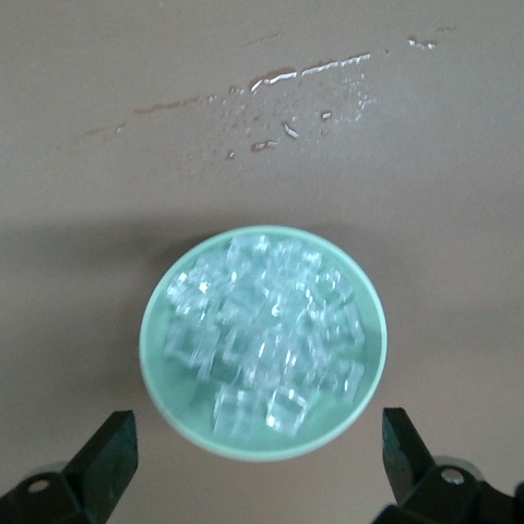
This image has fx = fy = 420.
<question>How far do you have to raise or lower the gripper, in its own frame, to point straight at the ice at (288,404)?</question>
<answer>down by 3.6 cm</answer>
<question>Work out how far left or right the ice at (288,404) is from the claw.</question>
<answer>right by 1.2 cm</answer>
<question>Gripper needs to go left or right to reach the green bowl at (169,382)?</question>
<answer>left</answer>
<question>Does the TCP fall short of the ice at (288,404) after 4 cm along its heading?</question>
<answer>yep</answer>
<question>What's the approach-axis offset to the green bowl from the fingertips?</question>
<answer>around 7.6 cm</answer>
